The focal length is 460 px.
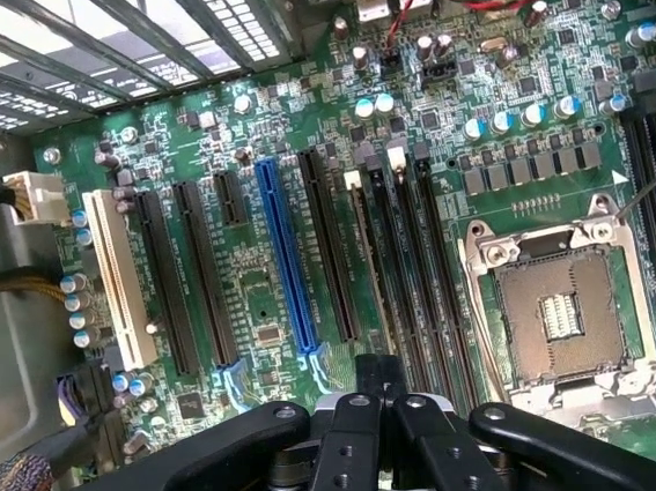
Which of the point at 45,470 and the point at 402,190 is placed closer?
the point at 45,470

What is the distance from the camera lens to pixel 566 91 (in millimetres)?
199

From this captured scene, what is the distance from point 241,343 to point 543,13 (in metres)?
0.203

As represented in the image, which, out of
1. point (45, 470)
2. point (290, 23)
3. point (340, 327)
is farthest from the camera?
point (340, 327)

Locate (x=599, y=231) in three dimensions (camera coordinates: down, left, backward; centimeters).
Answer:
(-0.6, -12.1, -19.7)

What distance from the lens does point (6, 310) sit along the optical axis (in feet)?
0.671

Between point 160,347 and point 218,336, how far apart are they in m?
0.034

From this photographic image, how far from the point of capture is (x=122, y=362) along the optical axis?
22.6cm

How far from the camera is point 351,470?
7.9 centimetres

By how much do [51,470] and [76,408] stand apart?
1.43 inches

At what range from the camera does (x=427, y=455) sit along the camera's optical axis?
0.085 m

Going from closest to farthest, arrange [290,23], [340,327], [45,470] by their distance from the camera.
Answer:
[45,470] → [290,23] → [340,327]

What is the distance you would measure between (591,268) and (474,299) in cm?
5.4

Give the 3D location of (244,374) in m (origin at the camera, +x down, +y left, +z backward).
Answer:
(0.064, 0.041, -0.225)

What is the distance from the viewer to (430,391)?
21.1 centimetres

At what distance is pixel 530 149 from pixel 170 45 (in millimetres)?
157

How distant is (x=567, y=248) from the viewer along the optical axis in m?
0.203

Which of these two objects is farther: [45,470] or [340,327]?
[340,327]

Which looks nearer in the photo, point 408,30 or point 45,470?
point 45,470

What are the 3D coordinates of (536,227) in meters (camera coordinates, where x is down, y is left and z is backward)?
(-0.008, -0.095, -0.204)

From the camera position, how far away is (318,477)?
0.077 metres

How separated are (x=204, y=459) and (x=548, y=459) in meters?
0.068

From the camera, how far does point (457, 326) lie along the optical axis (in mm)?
208
